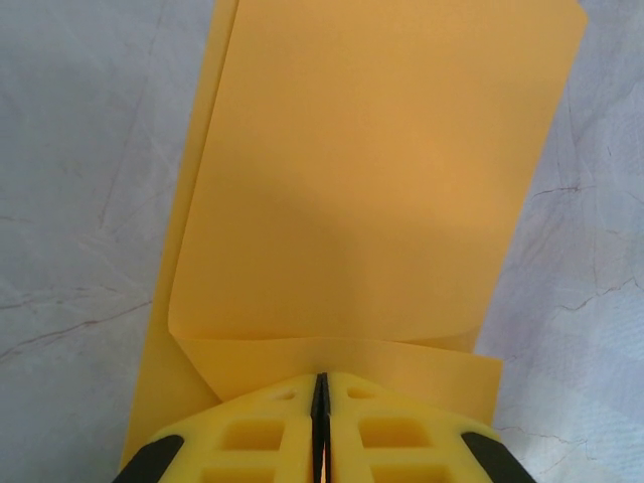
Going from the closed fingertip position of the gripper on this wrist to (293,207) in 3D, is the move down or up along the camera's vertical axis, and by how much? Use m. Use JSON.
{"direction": "up", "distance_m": 0.042}

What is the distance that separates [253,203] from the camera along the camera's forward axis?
0.07 metres

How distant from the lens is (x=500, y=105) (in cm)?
10.6

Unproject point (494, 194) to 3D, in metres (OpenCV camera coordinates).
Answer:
(0.051, -0.014, 0.113)

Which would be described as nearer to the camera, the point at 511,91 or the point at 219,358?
the point at 219,358

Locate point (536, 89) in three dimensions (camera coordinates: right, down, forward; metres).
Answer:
(0.063, -0.044, 0.112)

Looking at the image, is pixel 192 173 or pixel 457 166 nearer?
pixel 192 173

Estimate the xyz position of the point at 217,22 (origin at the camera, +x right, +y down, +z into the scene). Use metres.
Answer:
(-0.016, -0.036, 0.063)

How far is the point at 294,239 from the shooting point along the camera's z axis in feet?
0.27

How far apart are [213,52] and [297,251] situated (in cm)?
4.0

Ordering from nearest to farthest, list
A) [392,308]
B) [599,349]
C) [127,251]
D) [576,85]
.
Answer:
[127,251] → [392,308] → [576,85] → [599,349]

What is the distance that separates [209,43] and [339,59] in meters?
0.03

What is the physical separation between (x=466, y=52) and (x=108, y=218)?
87 millimetres

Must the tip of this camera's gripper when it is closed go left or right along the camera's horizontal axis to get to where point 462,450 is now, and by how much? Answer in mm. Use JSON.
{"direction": "right", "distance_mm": 21}

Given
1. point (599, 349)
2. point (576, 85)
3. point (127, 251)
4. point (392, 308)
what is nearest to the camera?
point (127, 251)

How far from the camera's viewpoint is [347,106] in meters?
0.08

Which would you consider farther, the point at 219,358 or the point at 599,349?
the point at 599,349

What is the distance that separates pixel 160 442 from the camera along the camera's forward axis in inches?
2.40

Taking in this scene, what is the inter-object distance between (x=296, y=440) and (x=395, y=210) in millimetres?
55

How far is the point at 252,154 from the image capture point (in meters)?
0.07

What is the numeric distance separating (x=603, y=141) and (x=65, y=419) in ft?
0.57

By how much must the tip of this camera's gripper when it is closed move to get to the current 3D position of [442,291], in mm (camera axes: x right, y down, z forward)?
(34, -22, 18)

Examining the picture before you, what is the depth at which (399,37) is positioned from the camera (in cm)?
8.3

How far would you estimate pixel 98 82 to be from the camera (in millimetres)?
57

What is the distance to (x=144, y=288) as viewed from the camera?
67mm

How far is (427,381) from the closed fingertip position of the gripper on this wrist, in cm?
3.8

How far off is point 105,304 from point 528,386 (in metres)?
0.15
